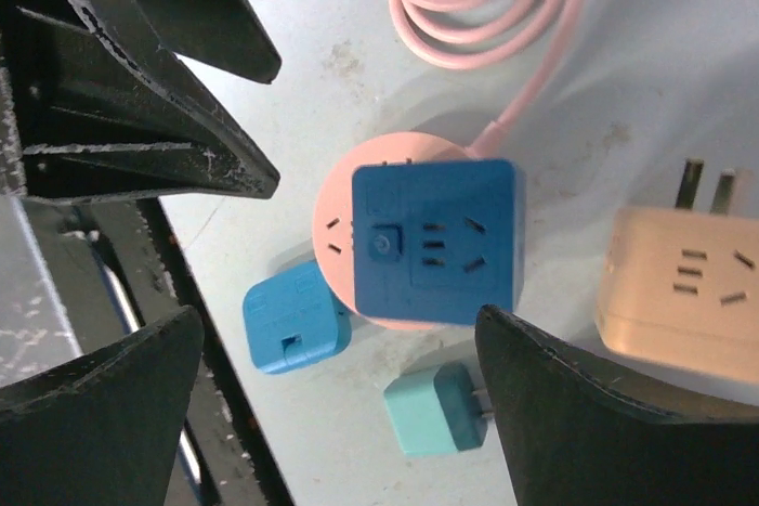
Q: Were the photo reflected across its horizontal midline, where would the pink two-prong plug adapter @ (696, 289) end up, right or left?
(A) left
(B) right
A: B
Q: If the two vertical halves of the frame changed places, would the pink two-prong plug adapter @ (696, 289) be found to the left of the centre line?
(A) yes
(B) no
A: A
